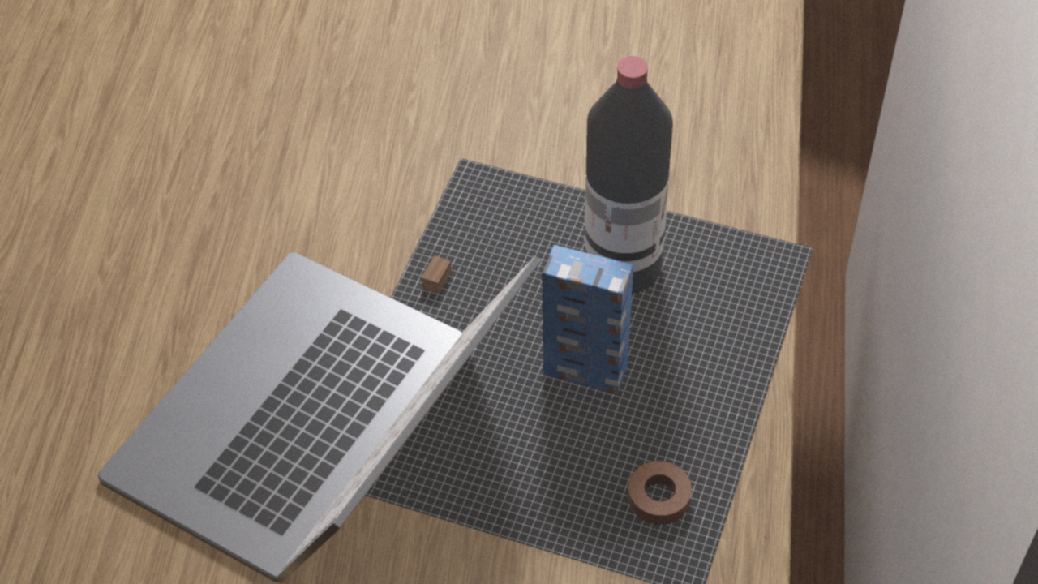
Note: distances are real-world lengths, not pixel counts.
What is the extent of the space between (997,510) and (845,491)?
3.878 ft

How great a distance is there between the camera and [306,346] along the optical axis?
182.3cm

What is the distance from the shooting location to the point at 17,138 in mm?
2036

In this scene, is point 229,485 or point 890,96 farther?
point 890,96

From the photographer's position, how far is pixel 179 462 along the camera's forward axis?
5.697ft

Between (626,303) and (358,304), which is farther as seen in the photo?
(358,304)

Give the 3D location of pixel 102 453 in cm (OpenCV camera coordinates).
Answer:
(-43.5, 16.8, 176.0)

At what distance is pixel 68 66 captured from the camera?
6.919ft

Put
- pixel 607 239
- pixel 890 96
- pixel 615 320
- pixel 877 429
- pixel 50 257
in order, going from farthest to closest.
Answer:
pixel 890 96, pixel 877 429, pixel 50 257, pixel 607 239, pixel 615 320

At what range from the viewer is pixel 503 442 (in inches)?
69.22

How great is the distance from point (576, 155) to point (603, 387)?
340 mm

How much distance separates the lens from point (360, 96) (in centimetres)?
206.8

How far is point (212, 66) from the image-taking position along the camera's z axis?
2.104 m

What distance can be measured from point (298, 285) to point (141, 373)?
7.69 inches

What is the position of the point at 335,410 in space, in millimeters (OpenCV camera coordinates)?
(-193, 125, 1772)

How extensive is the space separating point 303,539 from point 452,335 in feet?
0.945

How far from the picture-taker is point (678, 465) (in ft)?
5.700
